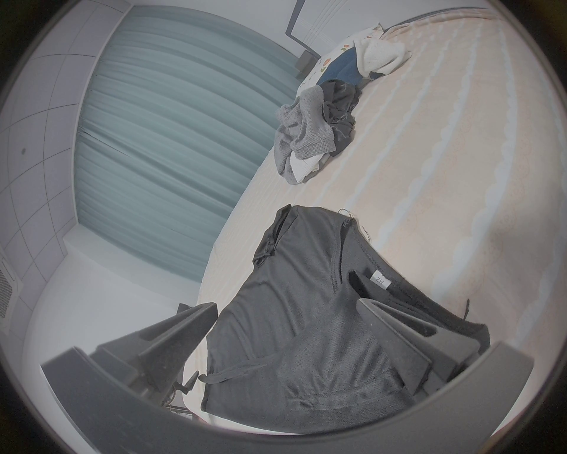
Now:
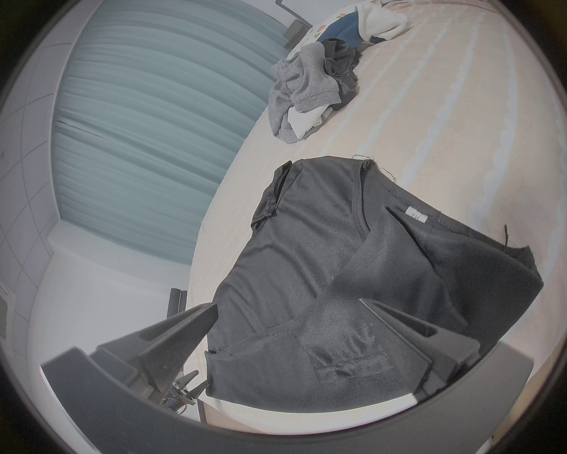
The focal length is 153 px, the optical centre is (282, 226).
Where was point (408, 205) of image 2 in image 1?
[376, 269]
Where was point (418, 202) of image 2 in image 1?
[385, 267]
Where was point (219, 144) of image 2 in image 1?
[234, 170]
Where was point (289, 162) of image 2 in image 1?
[288, 206]
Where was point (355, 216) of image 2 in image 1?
[332, 271]
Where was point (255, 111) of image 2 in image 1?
[269, 139]
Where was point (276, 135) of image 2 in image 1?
[281, 174]
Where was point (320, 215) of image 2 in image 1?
[306, 265]
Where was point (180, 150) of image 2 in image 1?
[197, 173]
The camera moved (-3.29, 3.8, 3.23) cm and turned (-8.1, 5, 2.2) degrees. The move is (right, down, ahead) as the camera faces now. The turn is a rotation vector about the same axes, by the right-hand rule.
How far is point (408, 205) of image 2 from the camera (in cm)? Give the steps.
In image 1: (376, 269)
Lens distortion: too large to triangulate
Depth: about 11.7 cm
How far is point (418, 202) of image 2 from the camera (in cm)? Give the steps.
In image 1: (385, 267)
Lens distortion: too large to triangulate
Depth: about 10.9 cm
